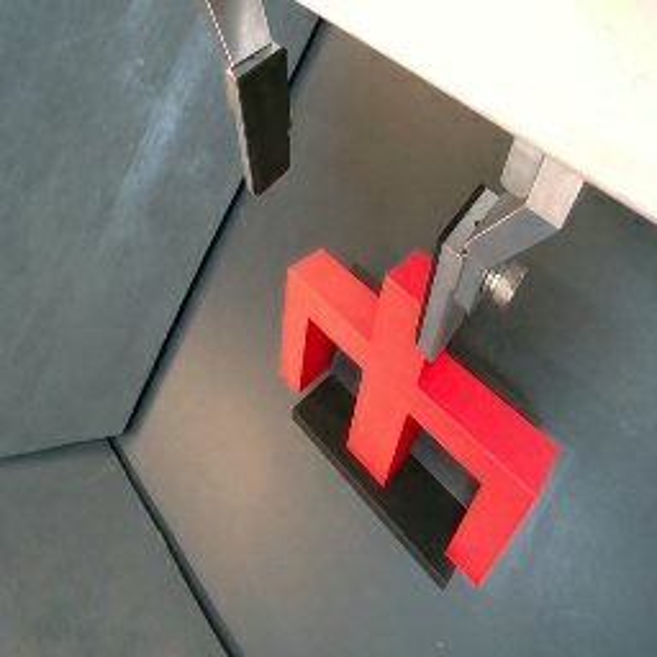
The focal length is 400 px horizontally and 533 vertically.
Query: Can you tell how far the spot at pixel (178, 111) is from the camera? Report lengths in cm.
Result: 32.9 cm
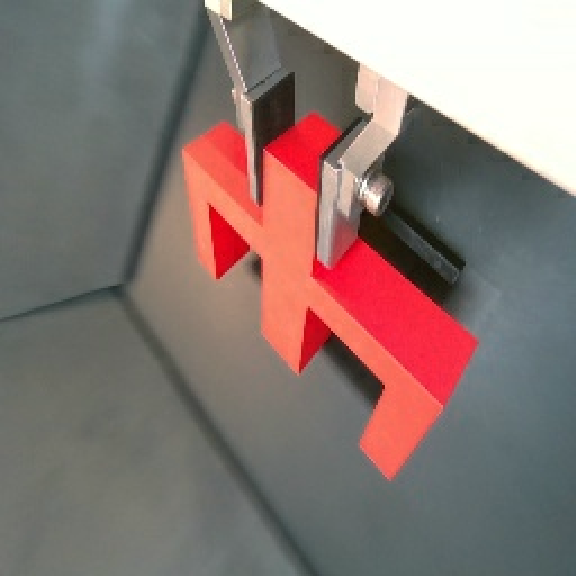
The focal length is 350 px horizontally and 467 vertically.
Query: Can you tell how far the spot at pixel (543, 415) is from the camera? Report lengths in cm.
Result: 21.2 cm
